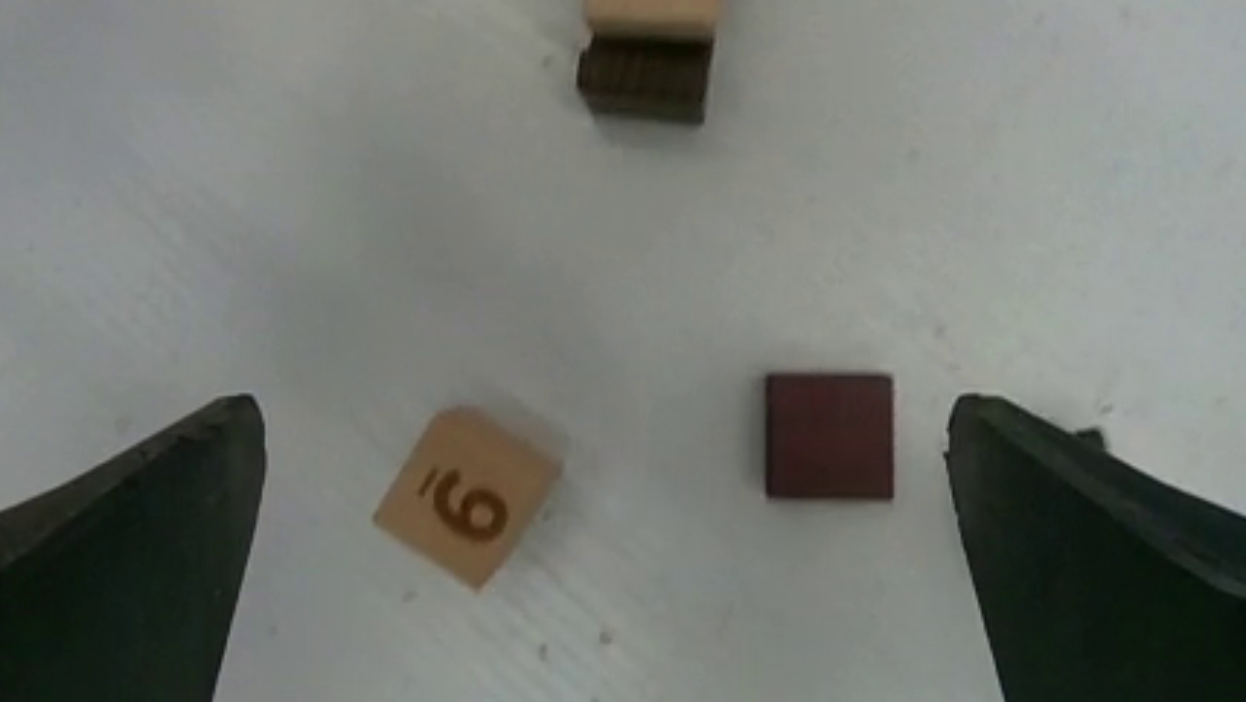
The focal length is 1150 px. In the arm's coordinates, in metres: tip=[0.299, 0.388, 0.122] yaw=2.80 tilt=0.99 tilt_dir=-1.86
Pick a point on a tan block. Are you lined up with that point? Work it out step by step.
Tan block: at (473, 482)
Going straight down, the gripper lands at: (659, 393)
Offset right in the picture ≈ -0.041 m
Offset up in the picture ≈ -0.020 m
Picture right, in the arm's axes = (cos(yaw), sin(yaw)) = (cos(2.80), sin(2.80)) = (-0.942, 0.335)
Picture up, in the arm's axes = (-sin(yaw), cos(yaw)) = (-0.335, -0.942)
Move = offset right * picture right + offset up * picture up = -0.041 * (-0.942, 0.335) + (-0.020) * (-0.335, -0.942) = (0.045, 0.005) m
Goal = tip + move = (0.299, 0.388) + (0.045, 0.005) = (0.344, 0.393) m
Length of the move = sqrt(0.045^2 + 0.005^2) = 0.045 m
Lined up (within 0.02 m)? 0.045 >= 0.02, so no
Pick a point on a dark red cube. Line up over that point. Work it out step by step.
Dark red cube: at (828, 417)
Going straight down, the gripper lands at: (659, 393)
Offset right in the picture ≈ 0.039 m
Offset up in the picture ≈ -0.006 m
Picture right, in the arm's axes = (cos(yaw), sin(yaw)) = (cos(2.80), sin(2.80)) = (-0.942, 0.335)
Picture up, in the arm's axes = (-sin(yaw), cos(yaw)) = (-0.335, -0.942)
Move = offset right * picture right + offset up * picture up = 0.039 * (-0.942, 0.335) + (-0.006) * (-0.335, -0.942) = (-0.035, 0.019) m
Goal = tip + move = (0.299, 0.388) + (-0.035, 0.019) = (0.264, 0.407) m
Length of the move = sqrt((-0.035)^2 + 0.019^2) = 0.040 m
Lined up already (within 0.02 m)? 0.040 >= 0.02, so no
